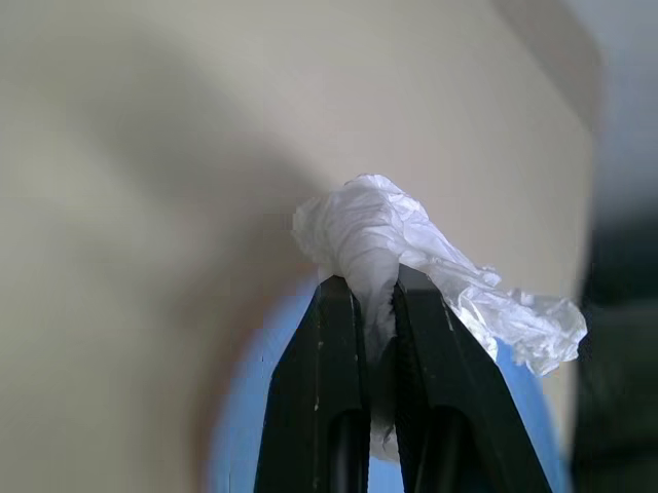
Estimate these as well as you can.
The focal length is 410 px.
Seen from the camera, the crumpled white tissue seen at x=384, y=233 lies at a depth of 0.093 m.
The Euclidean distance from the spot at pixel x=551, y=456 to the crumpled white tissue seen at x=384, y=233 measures 0.249 m.
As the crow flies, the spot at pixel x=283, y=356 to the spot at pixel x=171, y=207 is 0.134 m.
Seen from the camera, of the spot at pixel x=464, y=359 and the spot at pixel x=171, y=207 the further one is the spot at pixel x=171, y=207.
